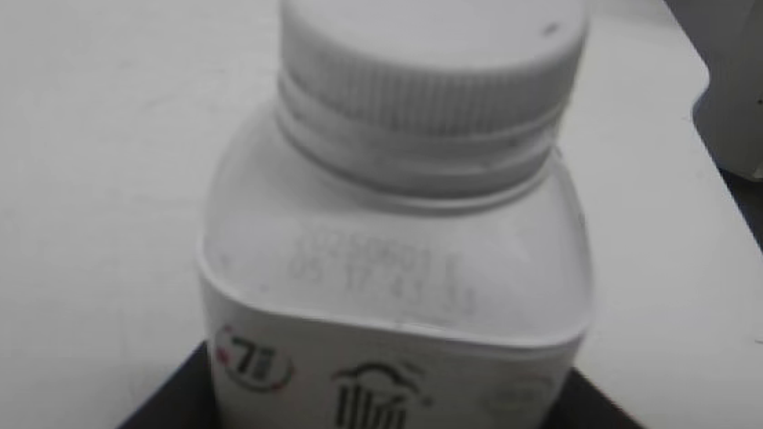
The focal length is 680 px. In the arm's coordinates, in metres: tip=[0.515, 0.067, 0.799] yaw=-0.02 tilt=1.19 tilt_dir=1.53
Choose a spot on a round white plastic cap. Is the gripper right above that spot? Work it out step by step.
Round white plastic cap: at (428, 33)
Going straight down, the gripper lands at: (372, 390)
Offset right in the picture ≈ 0.000 m
Offset up in the picture ≈ 0.006 m
Picture right, in the arm's axes = (cos(yaw), sin(yaw)) = (cos(-0.02), sin(-0.02)) = (1.000, -0.020)
Picture up, in the arm's axes = (-sin(yaw), cos(yaw)) = (0.020, 1.000)
Move = offset right × picture right + offset up × picture up = 0.000 × (1.000, -0.020) + 0.006 × (0.020, 1.000) = (0.000, 0.006) m
Goal = tip + move = (0.515, 0.067) + (0.000, 0.006) = (0.515, 0.073) m
Length of the move = √(0.000² + 0.006²) = 0.006 m
Lined up (within 0.02 m)? 0.006 < 0.02, so yes
